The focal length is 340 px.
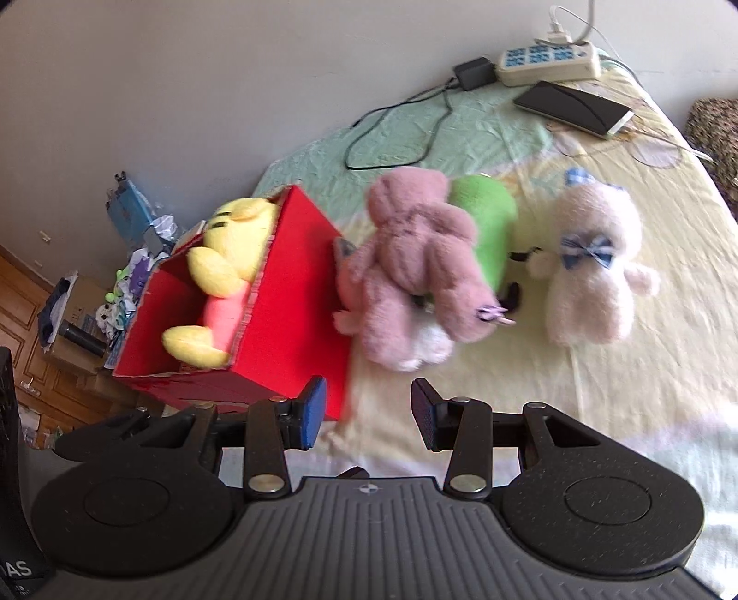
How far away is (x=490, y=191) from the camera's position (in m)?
0.260

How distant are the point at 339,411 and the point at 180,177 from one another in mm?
850

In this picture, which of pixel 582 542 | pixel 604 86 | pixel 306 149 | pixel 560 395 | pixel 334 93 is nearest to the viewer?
pixel 582 542

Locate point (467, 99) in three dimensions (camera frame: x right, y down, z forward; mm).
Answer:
(158, -323, 474)

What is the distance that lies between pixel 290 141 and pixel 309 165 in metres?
0.128

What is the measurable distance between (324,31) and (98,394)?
5.029 feet

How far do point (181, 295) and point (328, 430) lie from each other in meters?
0.331

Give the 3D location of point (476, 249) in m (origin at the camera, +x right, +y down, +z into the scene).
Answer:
(0.077, -0.036, 0.240)

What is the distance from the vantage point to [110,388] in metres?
1.104

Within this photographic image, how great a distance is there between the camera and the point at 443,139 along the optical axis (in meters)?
0.446

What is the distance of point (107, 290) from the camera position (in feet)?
3.792

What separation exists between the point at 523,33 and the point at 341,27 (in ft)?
1.051

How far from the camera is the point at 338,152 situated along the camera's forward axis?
1.962 feet

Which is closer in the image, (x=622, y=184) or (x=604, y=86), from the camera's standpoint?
(x=622, y=184)

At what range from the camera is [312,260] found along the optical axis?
31.5 centimetres

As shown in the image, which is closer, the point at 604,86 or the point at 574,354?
the point at 574,354

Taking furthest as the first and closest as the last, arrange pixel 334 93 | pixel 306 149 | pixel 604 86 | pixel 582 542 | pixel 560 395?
pixel 306 149 → pixel 334 93 → pixel 604 86 → pixel 560 395 → pixel 582 542

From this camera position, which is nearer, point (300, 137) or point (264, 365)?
point (264, 365)

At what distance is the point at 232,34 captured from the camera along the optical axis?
1.571 ft

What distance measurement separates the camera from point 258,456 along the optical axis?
0.065m

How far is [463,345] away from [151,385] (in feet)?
1.035

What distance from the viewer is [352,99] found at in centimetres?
60.0

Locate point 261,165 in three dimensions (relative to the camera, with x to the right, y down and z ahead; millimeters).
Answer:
(-266, -328, 771)
